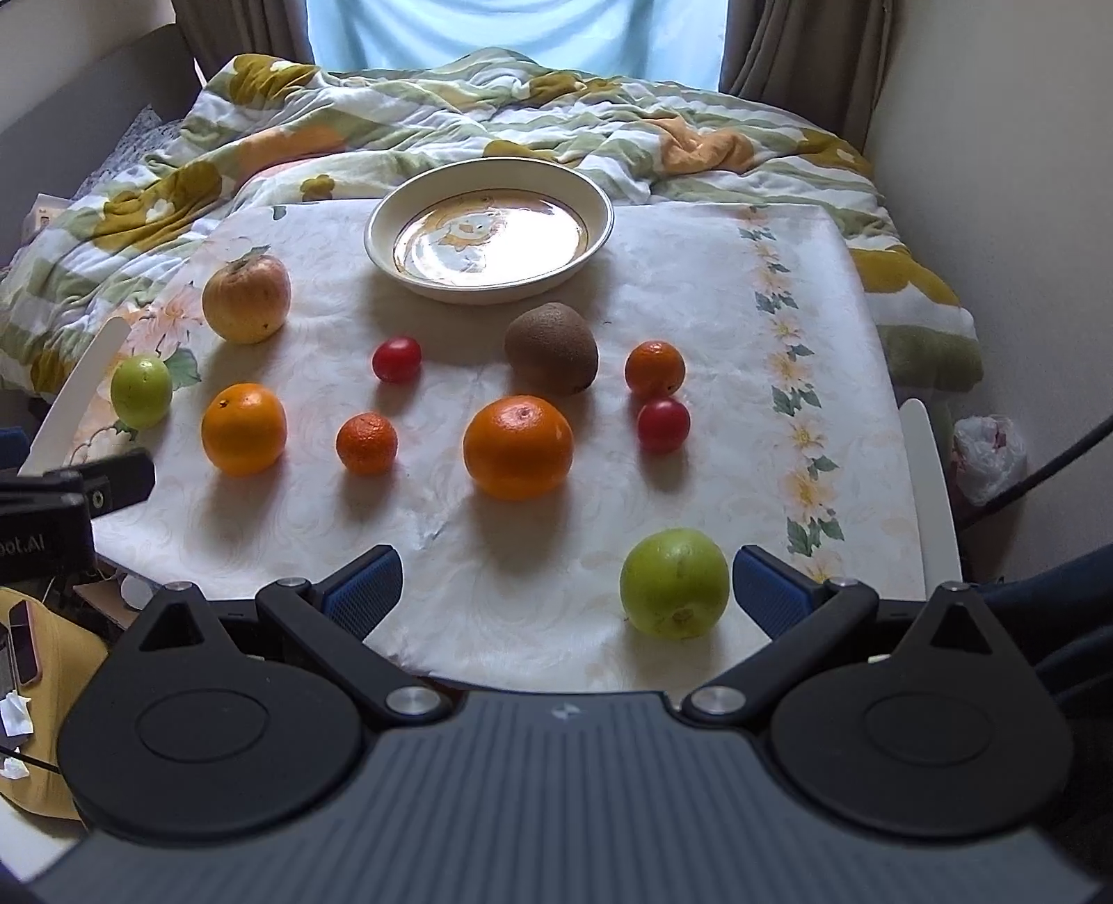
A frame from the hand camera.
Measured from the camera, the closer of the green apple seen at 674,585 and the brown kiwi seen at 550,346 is the green apple.
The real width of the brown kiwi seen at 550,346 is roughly 5.2 centimeters.
